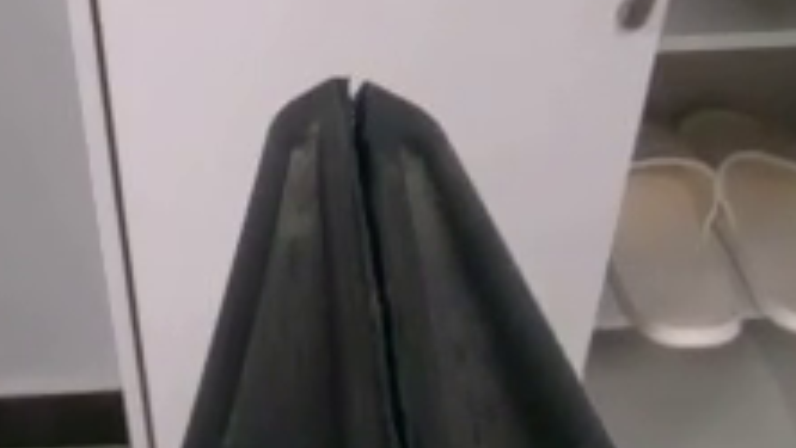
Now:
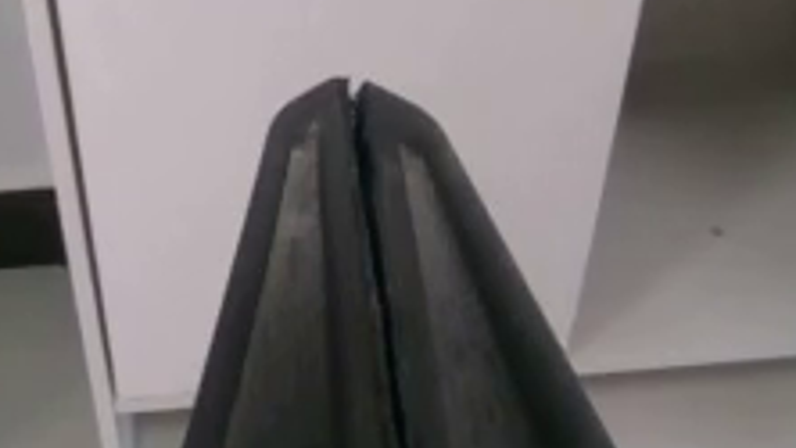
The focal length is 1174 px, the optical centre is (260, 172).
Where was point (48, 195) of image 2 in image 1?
[113, 384]
